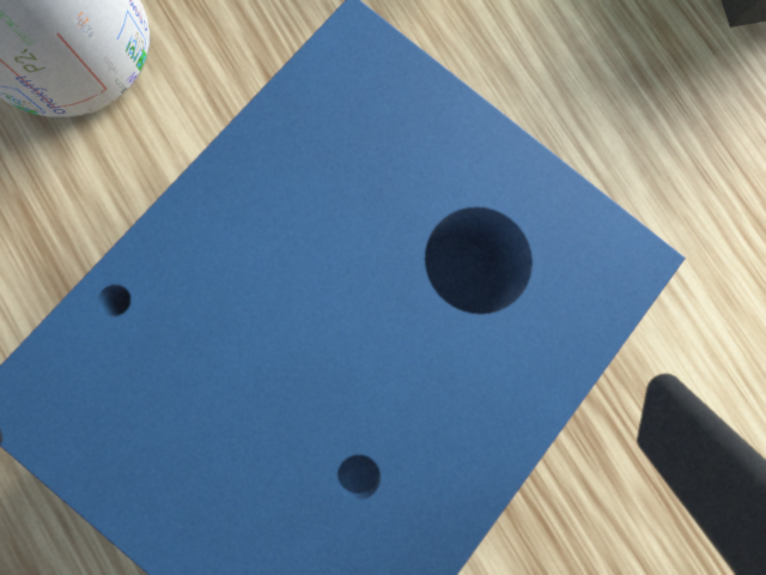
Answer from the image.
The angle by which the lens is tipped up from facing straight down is 9 degrees.
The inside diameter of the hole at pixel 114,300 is 7mm.
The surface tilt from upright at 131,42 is 0 degrees.
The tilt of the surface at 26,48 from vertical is 0 degrees.
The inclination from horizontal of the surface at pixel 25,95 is 90 degrees.
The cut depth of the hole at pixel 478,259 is 29mm.
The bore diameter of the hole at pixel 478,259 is 24mm.
